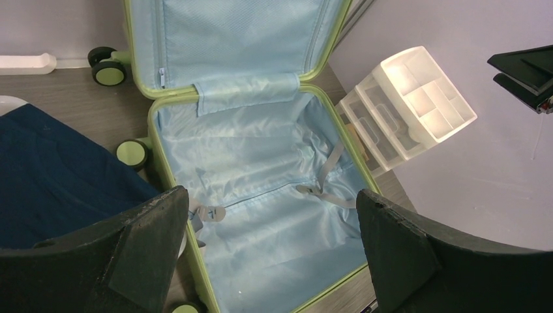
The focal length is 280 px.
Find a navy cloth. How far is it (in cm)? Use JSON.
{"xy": [68, 186], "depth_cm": 36.5}
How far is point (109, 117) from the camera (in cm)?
55.6
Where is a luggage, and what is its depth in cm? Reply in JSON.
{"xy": [250, 141], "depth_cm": 67.9}
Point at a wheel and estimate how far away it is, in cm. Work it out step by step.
Position in the image: (108, 71)
Opposite edges: (109, 61), (109, 86)
Size in pixels = 86 - 61 = 25 px
Real size ≈ 4.7 cm
Distance from the camera = focal length × real size / size in pixels = 280 × 4.7 / 25 = 52.6 cm
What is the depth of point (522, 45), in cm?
60.9
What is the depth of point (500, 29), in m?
0.629
